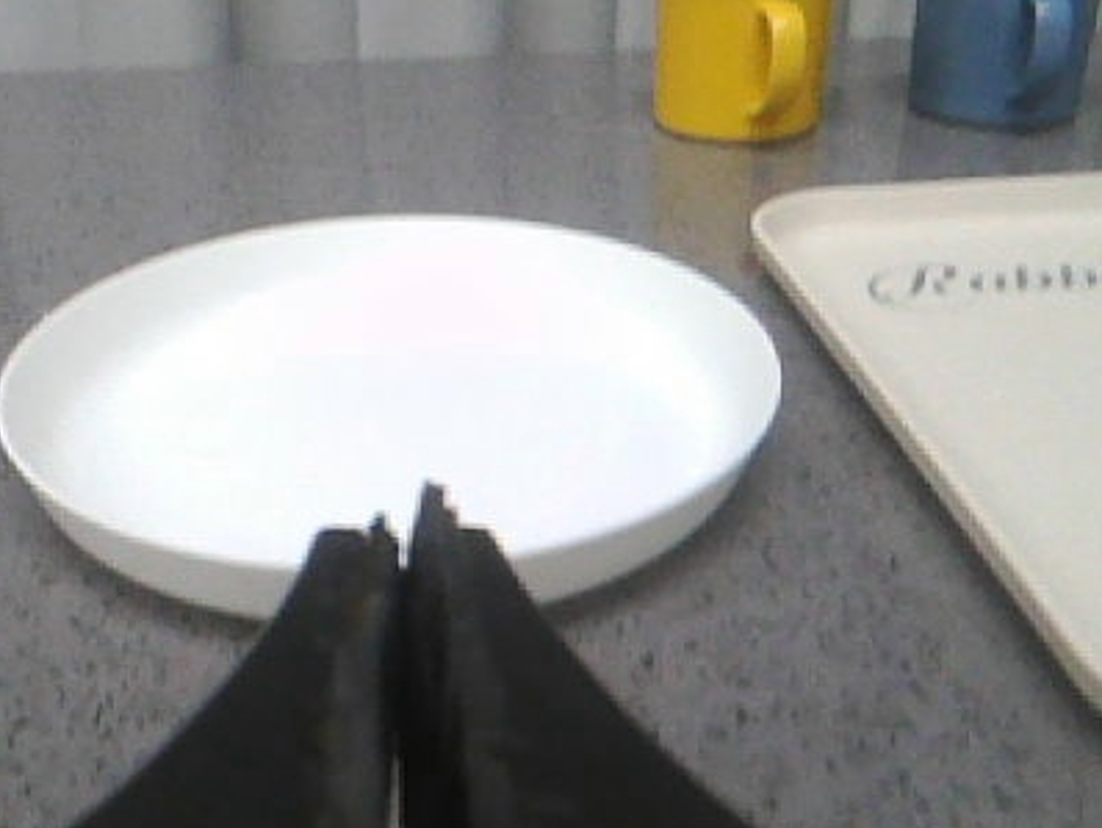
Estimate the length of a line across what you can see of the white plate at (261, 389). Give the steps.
Actual size ~ 17.4 cm
Edge pixels: (0, 437), (779, 386)
Size in pixels = sqrt((779 - 0)**2 + (437 - 386)**2) = 781 px
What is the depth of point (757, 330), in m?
0.333
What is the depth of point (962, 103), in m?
0.566
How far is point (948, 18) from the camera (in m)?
0.560
